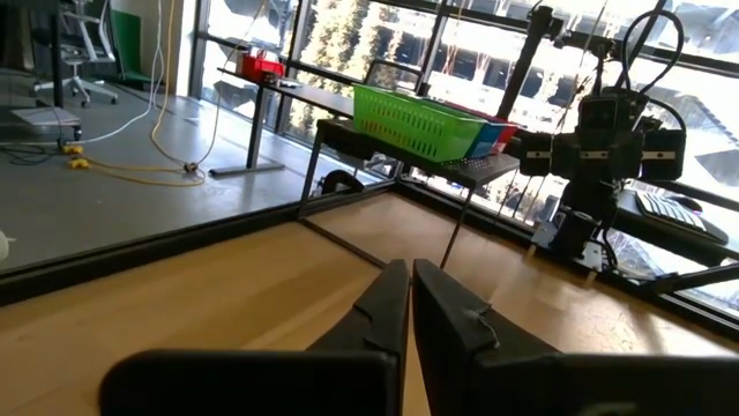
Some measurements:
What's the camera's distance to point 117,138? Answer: 3.04 metres
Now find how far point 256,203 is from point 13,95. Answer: 2.18 metres
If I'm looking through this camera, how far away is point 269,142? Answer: 3.97 metres
